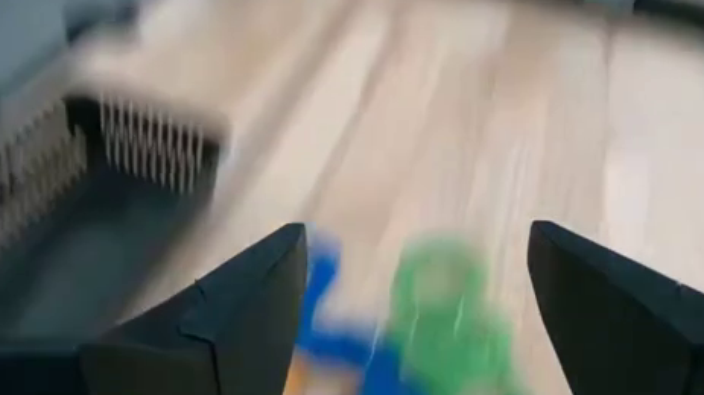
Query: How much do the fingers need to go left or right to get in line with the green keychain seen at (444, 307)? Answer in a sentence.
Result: Relative to the jaws, the side-to-side position of the green keychain seen at (444, 307) is 3.2 cm to the right.
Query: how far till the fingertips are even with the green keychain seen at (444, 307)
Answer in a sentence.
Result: The gripper's remaining advance to be level with the green keychain seen at (444, 307) is 12.8 cm.
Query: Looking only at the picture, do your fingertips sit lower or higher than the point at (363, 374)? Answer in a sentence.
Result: The fingertips are higher in the picture.
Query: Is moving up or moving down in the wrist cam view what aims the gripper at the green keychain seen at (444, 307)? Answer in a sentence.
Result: For the jaws to point directly at the green keychain seen at (444, 307), the camera frame direction is down.
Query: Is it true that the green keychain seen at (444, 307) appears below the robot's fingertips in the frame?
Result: Yes.
